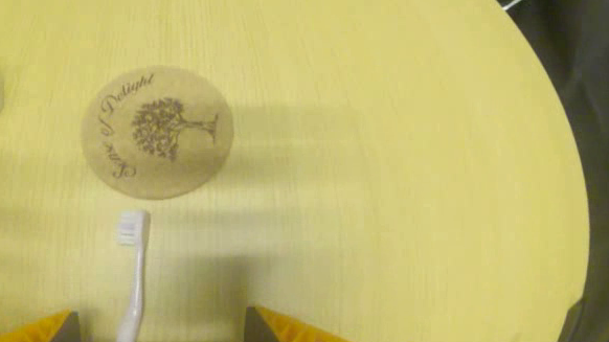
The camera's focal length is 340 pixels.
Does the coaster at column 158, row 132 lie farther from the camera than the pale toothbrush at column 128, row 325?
Yes.
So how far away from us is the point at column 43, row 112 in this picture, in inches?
Around 6.9 inches.
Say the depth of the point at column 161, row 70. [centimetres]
Around 21.2 centimetres.
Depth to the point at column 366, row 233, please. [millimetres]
Around 213 millimetres.
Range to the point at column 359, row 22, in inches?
Around 11.1 inches.
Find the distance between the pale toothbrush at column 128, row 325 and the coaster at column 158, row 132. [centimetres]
Around 13.6 centimetres.
